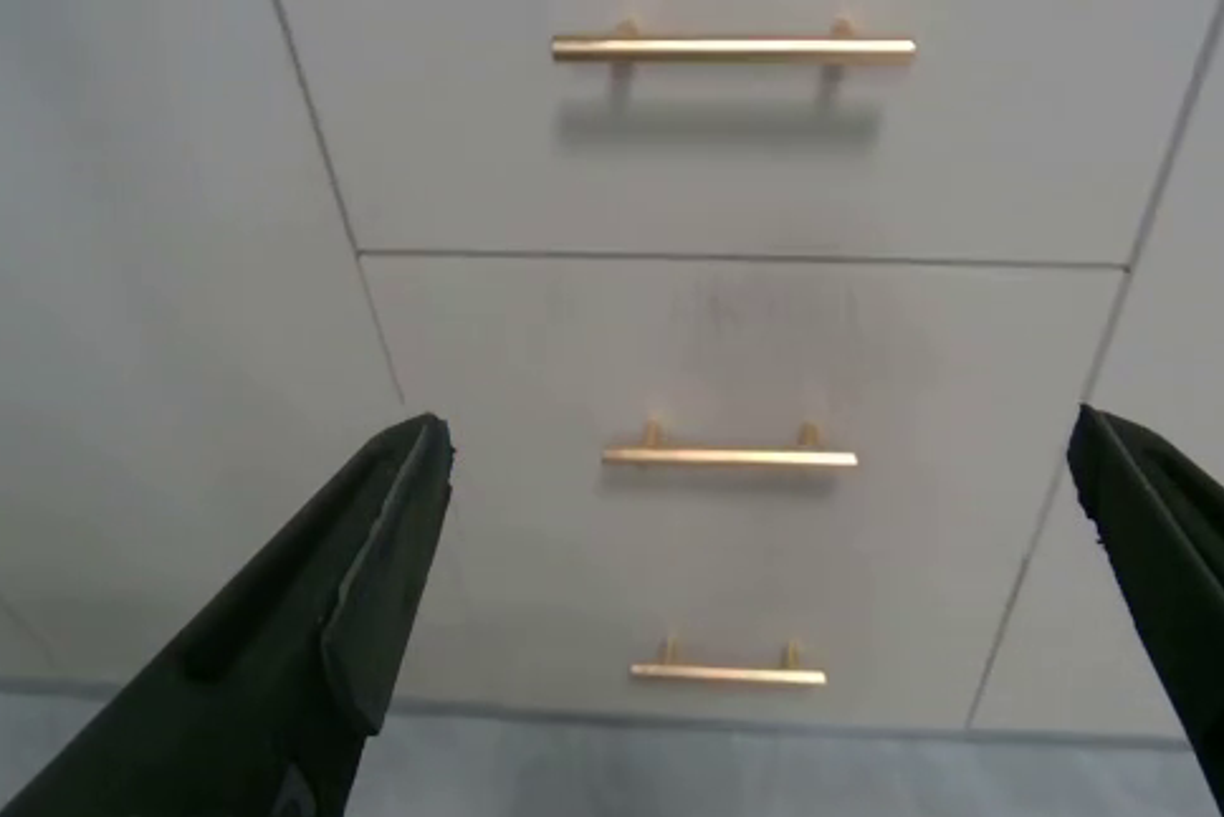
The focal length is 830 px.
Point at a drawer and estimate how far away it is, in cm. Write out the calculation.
Location: (974, 153)
Opposite edges: (324, 131), (1169, 131)
Span in pixels = 1169 - 324 = 845 px
Physical span ~ 42.5 cm
Distance from the camera = focal length * physical span / span in pixels = 830 * 42.5 / 845 = 41.7 cm
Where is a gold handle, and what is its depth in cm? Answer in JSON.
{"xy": [790, 674], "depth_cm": 69.5}
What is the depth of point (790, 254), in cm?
46.0
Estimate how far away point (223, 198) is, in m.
0.44
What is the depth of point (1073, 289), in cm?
46.9
